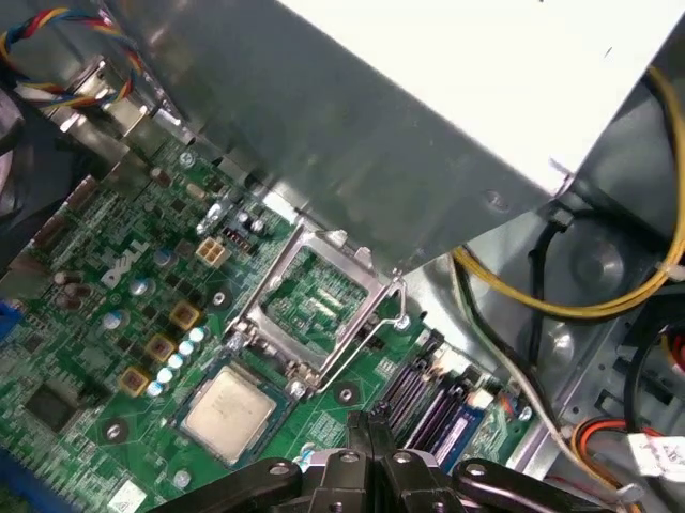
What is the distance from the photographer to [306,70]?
85mm

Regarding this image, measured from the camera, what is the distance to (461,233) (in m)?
0.106

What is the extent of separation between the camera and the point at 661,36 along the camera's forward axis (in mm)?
73

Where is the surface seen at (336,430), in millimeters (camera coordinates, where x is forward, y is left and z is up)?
(197, 2, -78)

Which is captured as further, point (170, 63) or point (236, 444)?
point (236, 444)

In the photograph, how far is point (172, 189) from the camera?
20.9 cm

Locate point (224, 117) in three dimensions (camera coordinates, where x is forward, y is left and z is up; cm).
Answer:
(15.7, 4.3, 5.4)

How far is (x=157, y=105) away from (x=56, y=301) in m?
0.107

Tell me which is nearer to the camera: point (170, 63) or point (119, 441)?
point (170, 63)

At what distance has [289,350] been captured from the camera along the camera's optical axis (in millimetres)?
195

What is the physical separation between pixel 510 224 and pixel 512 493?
0.535ft

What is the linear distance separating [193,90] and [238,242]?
7.4 centimetres

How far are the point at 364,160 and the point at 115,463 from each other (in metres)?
0.179

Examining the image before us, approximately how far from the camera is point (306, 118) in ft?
0.351

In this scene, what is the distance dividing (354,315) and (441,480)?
112 mm

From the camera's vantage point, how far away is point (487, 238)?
22.5cm

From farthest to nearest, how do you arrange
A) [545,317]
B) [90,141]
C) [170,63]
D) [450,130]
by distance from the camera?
[545,317] → [90,141] → [170,63] → [450,130]

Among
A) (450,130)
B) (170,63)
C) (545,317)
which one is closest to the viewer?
(450,130)

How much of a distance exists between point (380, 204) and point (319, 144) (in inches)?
1.01

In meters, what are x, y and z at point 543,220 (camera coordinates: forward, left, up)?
(0.228, -0.109, 0.022)

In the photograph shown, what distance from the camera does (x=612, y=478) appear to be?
17.7 centimetres

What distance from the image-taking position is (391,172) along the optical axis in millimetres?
102

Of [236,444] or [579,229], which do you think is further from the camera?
[579,229]
